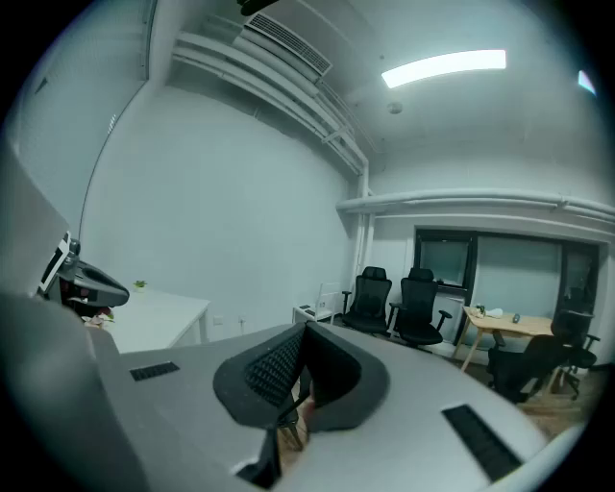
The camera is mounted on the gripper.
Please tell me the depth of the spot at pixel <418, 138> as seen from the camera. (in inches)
67.6
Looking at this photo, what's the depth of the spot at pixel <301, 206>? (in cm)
187.6
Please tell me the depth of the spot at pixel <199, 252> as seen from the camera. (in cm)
112.8
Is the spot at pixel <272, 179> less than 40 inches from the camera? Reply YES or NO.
NO.
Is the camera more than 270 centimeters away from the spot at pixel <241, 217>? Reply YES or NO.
NO.
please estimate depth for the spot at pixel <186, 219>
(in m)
1.031
